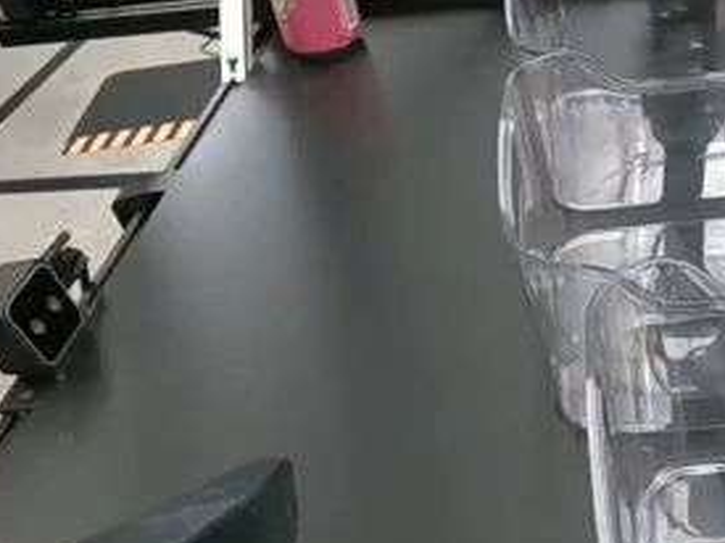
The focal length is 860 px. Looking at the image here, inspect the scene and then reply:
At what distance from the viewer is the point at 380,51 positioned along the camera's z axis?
0.73m

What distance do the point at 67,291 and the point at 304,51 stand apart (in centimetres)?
32.5

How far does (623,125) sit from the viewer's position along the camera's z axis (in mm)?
502

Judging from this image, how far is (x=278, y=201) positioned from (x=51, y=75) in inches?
109.62

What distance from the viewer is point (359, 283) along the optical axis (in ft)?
1.62

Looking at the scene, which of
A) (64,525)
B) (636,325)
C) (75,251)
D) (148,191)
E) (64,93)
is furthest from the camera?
(64,93)

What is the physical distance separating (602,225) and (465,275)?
8.3cm

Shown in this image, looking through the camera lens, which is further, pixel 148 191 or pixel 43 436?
pixel 148 191

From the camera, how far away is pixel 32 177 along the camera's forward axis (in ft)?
8.42

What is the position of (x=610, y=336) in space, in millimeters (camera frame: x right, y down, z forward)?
(92, 24, 308)

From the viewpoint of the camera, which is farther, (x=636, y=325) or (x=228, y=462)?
(x=228, y=462)

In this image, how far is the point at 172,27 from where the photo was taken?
86.3 centimetres

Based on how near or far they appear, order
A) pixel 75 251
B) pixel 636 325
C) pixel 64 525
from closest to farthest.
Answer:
pixel 636 325 → pixel 64 525 → pixel 75 251

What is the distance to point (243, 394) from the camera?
444 millimetres

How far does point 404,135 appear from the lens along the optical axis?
2.012 feet

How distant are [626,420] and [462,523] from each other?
0.08m

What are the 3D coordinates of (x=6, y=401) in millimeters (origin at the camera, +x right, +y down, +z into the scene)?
(-181, 69, 479)

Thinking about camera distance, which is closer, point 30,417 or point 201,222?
point 30,417

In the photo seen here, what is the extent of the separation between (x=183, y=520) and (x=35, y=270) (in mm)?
430

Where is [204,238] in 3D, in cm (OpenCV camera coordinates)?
(-9.5, -1.9, 56.6)

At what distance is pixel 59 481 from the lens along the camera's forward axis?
0.43 meters

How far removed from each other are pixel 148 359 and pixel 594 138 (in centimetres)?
28.1

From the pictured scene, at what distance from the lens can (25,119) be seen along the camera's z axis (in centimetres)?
290.0
